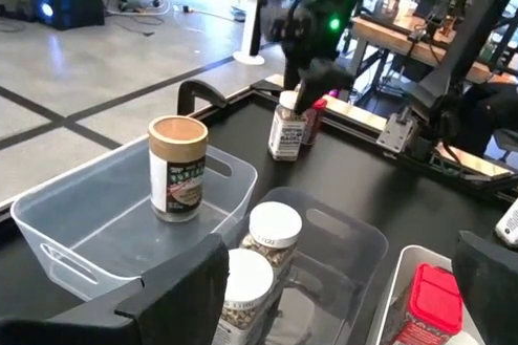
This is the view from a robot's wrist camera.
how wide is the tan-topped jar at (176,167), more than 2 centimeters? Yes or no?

yes

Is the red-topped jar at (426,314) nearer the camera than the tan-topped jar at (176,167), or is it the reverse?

the red-topped jar

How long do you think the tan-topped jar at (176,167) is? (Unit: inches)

around 5 inches

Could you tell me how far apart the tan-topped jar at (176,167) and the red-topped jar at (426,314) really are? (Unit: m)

around 0.29 meters

